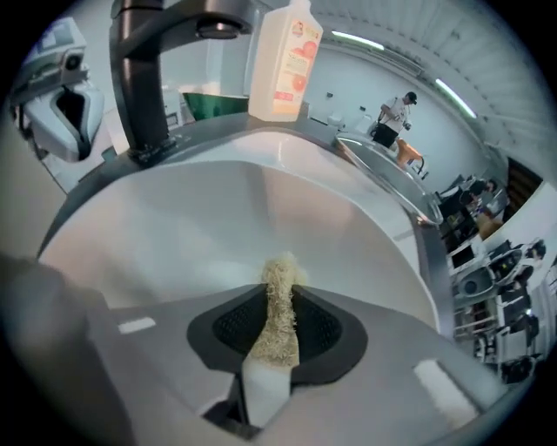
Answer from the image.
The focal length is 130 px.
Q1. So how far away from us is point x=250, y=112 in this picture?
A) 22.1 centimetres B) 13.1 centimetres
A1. A

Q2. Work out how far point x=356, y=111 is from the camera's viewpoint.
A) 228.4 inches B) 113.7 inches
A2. B

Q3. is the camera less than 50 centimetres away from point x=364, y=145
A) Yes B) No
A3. A

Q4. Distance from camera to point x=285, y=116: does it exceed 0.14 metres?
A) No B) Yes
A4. B

